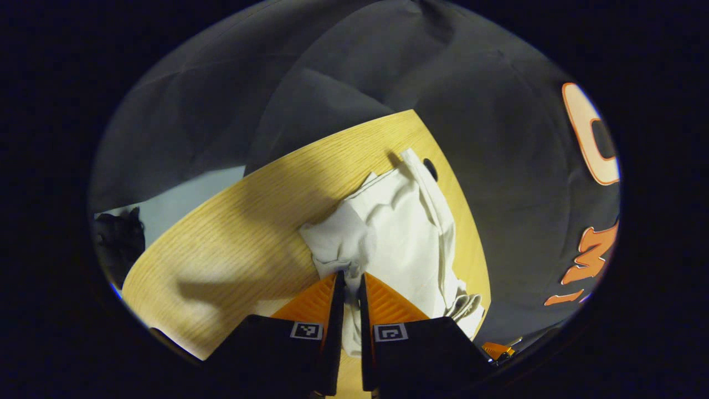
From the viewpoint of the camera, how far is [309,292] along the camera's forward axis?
0.101 meters

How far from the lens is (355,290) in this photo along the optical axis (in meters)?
0.120

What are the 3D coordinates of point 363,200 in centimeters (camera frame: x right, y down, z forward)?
(1.1, -0.5, 20.5)

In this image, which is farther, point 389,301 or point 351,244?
point 351,244

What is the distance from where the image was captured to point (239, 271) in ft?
0.376

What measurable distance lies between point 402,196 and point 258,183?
178 mm

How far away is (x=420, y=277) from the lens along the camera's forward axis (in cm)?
20.7

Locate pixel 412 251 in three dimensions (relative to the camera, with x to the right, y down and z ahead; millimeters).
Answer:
(77, 70, 215)

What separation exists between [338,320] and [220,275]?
105 mm

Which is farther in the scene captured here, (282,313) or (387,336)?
(282,313)

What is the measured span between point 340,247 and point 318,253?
2.1 centimetres

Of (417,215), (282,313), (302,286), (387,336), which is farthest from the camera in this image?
(417,215)

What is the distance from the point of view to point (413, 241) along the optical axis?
0.721 feet

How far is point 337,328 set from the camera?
0.066 meters

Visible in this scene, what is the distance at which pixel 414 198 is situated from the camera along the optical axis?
0.797 ft

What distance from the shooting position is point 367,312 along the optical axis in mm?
80

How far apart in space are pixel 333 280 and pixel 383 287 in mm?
38

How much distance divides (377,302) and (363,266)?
6.6cm

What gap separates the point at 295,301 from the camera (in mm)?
87

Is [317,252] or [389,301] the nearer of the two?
[389,301]

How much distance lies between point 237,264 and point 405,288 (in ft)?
0.612

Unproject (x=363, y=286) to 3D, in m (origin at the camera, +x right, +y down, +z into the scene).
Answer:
(0.006, 0.067, 0.113)

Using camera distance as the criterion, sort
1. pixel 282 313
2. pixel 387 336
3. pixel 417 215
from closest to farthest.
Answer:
pixel 387 336 < pixel 282 313 < pixel 417 215
